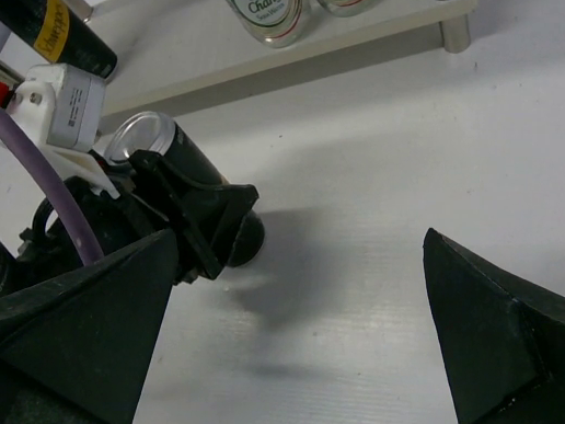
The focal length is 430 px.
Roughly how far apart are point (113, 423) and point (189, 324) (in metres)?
0.29

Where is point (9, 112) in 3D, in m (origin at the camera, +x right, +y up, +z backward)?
(-0.140, 0.051, -0.226)

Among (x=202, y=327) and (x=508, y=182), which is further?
(x=202, y=327)

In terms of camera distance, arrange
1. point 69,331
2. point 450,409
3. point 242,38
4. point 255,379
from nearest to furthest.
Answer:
point 69,331
point 450,409
point 255,379
point 242,38

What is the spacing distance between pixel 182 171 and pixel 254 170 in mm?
149

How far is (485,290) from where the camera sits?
92mm

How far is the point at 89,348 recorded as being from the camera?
0.325 ft

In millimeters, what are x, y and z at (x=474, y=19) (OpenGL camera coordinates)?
(181, 182, -384)

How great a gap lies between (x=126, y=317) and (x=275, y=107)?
364 millimetres

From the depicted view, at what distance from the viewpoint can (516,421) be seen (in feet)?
0.26

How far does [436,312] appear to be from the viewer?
13.0 centimetres

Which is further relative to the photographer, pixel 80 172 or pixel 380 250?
pixel 380 250

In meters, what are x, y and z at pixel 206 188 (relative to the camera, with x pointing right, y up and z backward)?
(-0.051, 0.016, -0.297)

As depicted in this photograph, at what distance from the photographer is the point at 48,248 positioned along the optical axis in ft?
0.82

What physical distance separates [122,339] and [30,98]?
0.541 feet

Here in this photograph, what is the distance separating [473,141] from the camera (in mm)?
337

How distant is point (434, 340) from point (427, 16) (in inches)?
9.93

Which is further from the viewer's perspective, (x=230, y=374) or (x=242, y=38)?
(x=242, y=38)

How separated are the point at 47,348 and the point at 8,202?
614 millimetres

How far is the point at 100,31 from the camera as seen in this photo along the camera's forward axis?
55.4cm

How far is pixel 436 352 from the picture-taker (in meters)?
0.29

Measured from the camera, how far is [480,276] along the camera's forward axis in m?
0.10

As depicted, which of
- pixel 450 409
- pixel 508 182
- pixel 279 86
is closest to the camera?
pixel 450 409
